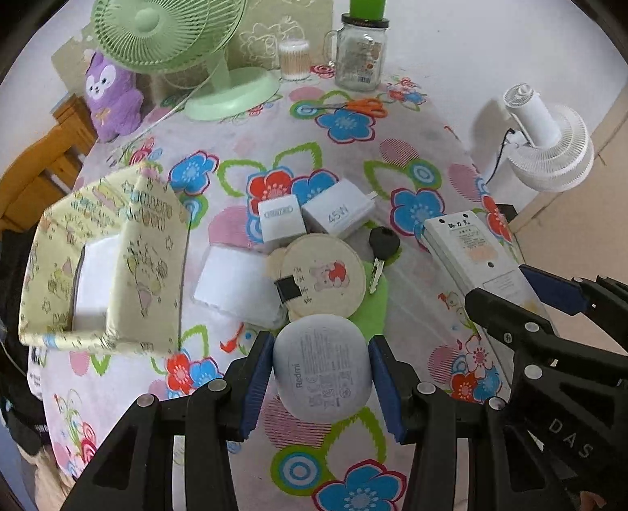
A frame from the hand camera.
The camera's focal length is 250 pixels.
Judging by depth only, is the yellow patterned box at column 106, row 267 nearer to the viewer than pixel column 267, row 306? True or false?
false

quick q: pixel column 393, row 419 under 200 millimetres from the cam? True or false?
true

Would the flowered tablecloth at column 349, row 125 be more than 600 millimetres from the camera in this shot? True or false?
false

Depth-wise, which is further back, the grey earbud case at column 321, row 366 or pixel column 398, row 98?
pixel column 398, row 98

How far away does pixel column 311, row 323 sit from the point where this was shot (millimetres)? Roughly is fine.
~107 millimetres

